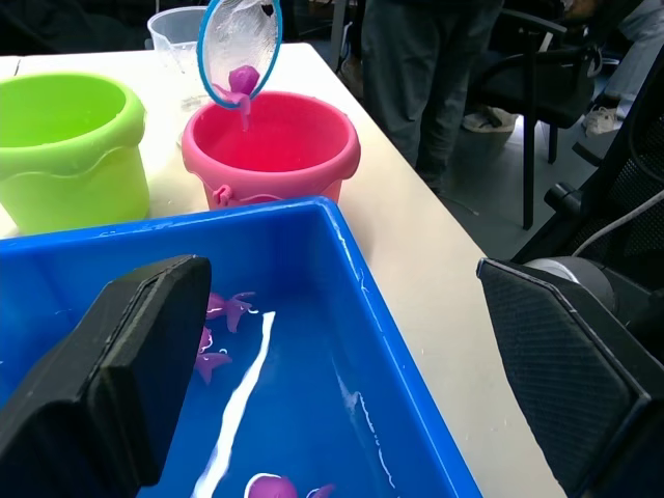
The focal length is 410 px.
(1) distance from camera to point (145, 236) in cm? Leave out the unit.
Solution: 20.0
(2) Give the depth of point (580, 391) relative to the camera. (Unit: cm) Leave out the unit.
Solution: 6.4
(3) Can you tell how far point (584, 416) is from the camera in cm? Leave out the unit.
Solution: 6.3
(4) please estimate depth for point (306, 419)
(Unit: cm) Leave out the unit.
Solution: 19.5
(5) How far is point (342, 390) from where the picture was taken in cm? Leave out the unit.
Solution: 20.4
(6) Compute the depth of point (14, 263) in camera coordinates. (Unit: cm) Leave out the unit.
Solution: 18.9
